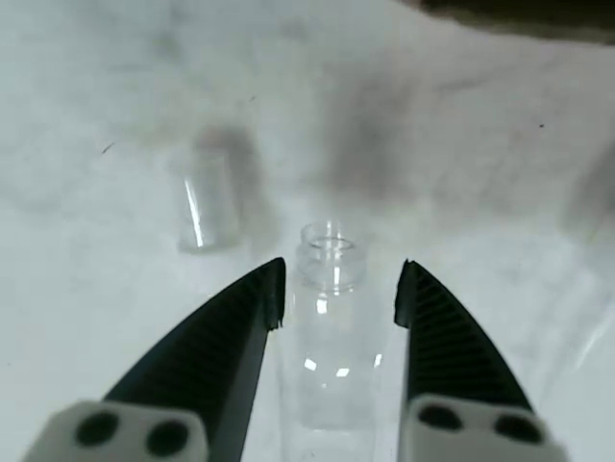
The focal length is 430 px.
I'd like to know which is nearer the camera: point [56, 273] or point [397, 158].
Point [397, 158]
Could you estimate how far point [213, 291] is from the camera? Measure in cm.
About 15.9 cm
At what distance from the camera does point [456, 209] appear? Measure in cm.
About 14.3 cm
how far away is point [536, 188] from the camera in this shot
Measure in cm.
About 13.8 cm
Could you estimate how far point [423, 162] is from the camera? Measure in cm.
About 13.6 cm
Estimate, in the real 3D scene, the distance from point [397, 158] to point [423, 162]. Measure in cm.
About 0.8 cm
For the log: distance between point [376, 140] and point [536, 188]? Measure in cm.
About 5.4 cm
